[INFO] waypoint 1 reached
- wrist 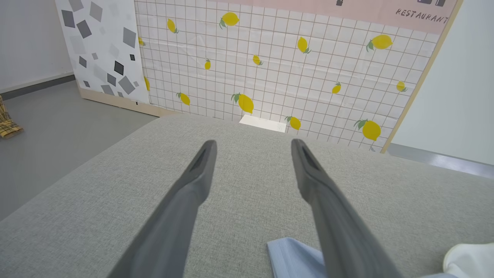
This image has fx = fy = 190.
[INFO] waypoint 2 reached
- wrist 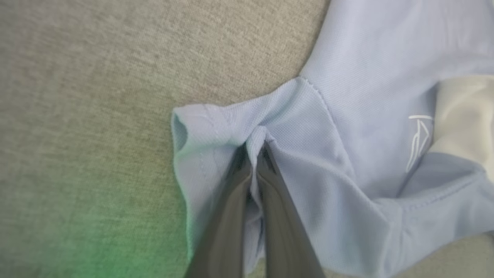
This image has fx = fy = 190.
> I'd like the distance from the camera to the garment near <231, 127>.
8.4 cm
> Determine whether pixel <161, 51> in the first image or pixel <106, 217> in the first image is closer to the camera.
pixel <106, 217> in the first image
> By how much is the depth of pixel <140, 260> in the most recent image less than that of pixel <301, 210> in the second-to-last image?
15.1 cm
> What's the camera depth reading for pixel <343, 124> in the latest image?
10.7 cm
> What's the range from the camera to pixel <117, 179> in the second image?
7.5 cm
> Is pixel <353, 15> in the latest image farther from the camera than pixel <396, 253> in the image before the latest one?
no
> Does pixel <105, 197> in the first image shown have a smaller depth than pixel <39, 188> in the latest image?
no
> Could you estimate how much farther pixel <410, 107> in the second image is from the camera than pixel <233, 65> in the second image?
4.3 cm
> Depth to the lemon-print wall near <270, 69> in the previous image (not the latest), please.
82.3 cm
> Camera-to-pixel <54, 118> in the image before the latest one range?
102.3 cm
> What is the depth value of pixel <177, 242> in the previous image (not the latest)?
6.3 cm
